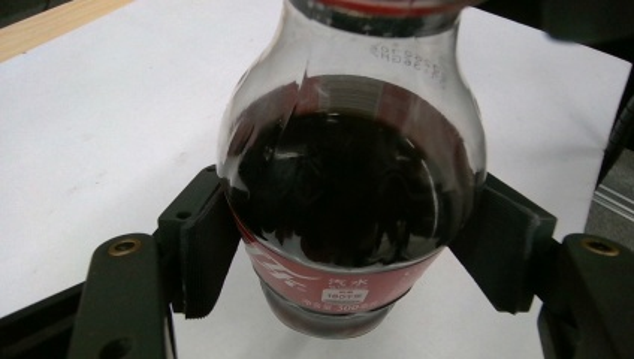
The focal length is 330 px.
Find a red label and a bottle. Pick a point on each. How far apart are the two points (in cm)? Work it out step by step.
Red label: at (329, 292), depth ≈ 8.2 cm
Bottle: at (350, 150), depth ≈ 6.5 cm
Offset in the image plane ≈ 3.5 cm
Depth offset = 8.2 − 6.5 = 1.7 cm
Total distance = √(offset in the image plane² + depth offset²) = √(3.5² + 1.7²) = 3.9 cm
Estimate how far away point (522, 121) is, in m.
0.299
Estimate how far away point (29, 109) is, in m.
0.273
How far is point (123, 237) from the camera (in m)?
0.073
